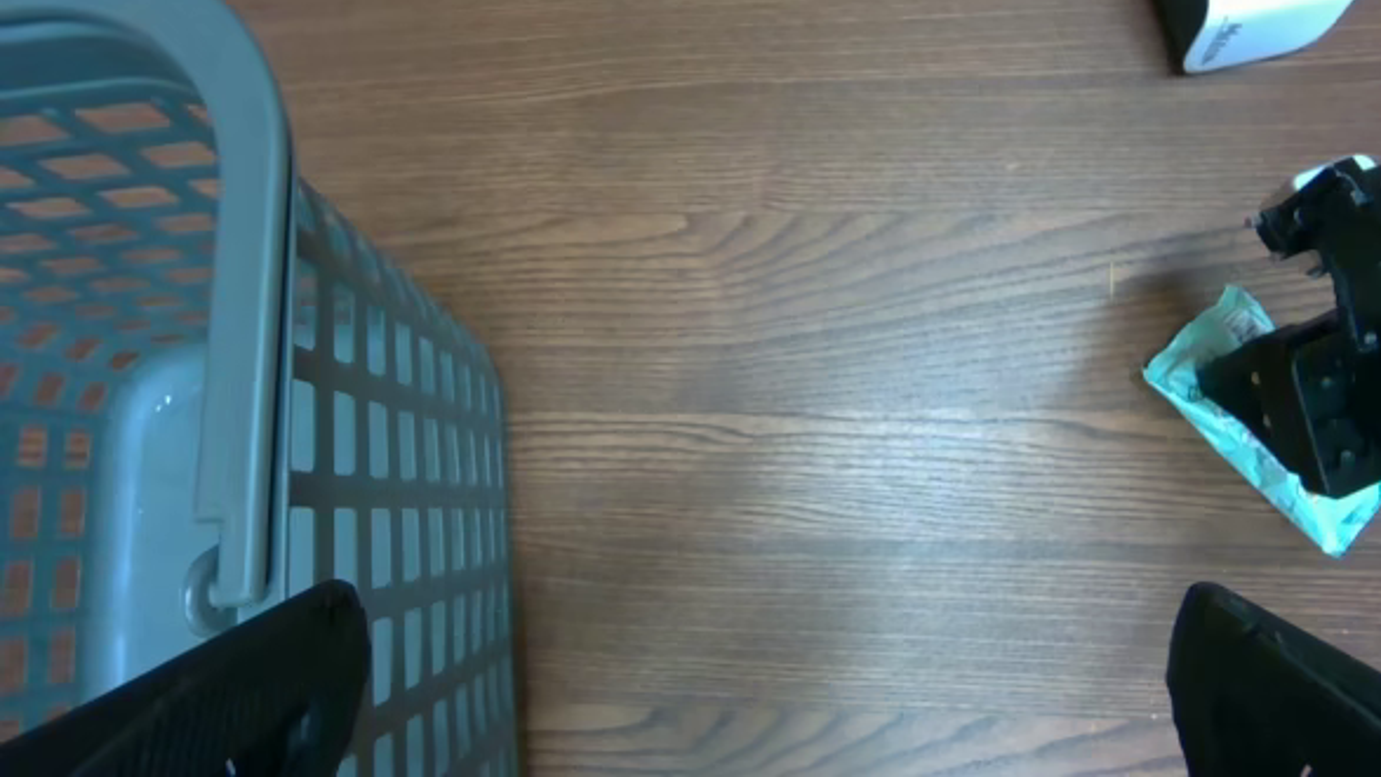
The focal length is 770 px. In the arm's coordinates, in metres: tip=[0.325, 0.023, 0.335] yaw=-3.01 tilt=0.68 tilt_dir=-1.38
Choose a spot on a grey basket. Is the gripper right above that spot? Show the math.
Grey basket: pixel (252, 396)
Spot straight below the gripper: (780, 548)
Gap right in the picture ~ -0.114 m
Gap up in the picture ~ 0.039 m
Picture right, in the arm's axes = (cos(yaw), sin(yaw)) = (cos(-3.01), sin(-3.01)) = (-0.991, -0.131)
Picture up, in the arm's axes = (-sin(yaw), cos(yaw)) = (0.131, -0.991)
Move = gap right * picture right + gap up * picture up = -0.114 * (-0.991, -0.131) + 0.039 * (0.131, -0.991) = (0.118, -0.024) m
New position = tip + move = (0.325, 0.023) + (0.118, -0.024) = (0.443, -0.001) m
Distance to move = sqrt(0.118**2 + (-0.024)**2) = 0.120 m
Lined up (within 0.02 m)? 0.120 >= 0.02, so no
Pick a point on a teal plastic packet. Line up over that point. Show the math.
Teal plastic packet: pixel (1330, 519)
Spot straight below the gripper: (780, 548)
Gap right in the picture ~ 0.273 m
Gap up in the picture ~ 0.017 m
Picture right, in the arm's axes = (cos(yaw), sin(yaw)) = (cos(-3.01), sin(-3.01)) = (-0.991, -0.131)
Picture up, in the arm's axes = (-sin(yaw), cos(yaw)) = (0.131, -0.991)
Move = gap right * picture right + gap up * picture up = 0.273 * (-0.991, -0.131) + 0.017 * (0.131, -0.991) = (-0.268, -0.053) m
New position = tip + move = (0.325, 0.023) + (-0.268, -0.053) = (0.057, -0.030) m
Distance to move = sqrt((-0.268)**2 + (-0.053)**2) = 0.273 m
Lined up to begin with (within 0.02 m)? 0.273 >= 0.02, so no
